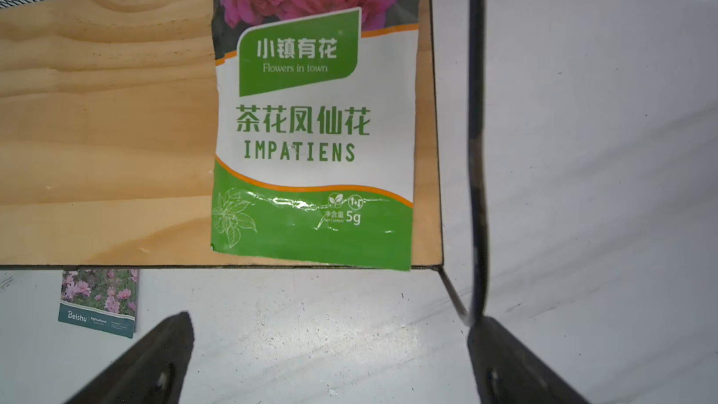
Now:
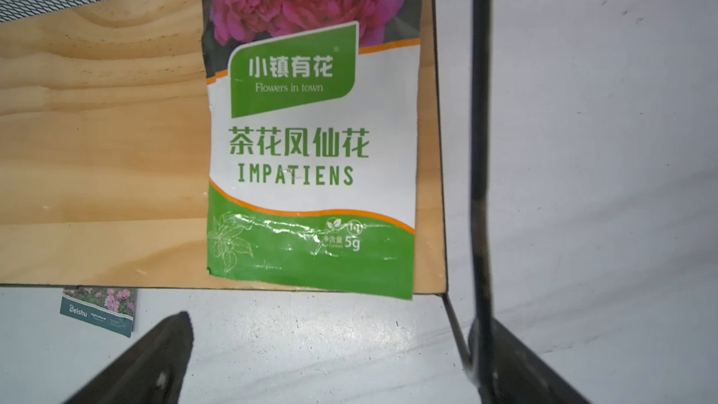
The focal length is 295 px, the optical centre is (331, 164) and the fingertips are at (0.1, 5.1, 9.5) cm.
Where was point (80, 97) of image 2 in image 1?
[88, 78]
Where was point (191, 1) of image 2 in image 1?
out of view
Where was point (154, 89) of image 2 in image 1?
[163, 70]
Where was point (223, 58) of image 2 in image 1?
[233, 40]
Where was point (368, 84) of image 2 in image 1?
[370, 66]
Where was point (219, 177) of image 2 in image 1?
[225, 154]
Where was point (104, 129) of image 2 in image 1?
[111, 110]
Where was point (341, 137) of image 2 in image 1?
[343, 115]
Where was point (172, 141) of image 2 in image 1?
[179, 120]
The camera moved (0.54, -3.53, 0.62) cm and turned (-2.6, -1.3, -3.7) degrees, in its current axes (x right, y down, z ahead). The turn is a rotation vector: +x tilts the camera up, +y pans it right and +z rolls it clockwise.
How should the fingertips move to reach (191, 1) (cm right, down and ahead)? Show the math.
Same point in image 1: out of view, so can't triangulate
Depth by eye: about 15.3 cm
Right of the camera: about -7.3 cm
Down from the camera: about -7.9 cm
Offset = (right, down, depth) - fingertips = (-7.3, -7.9, 15.3) - (0.1, 5.1, 9.5) = (-7.4, -13.0, 5.8) cm
Between the fingers? no
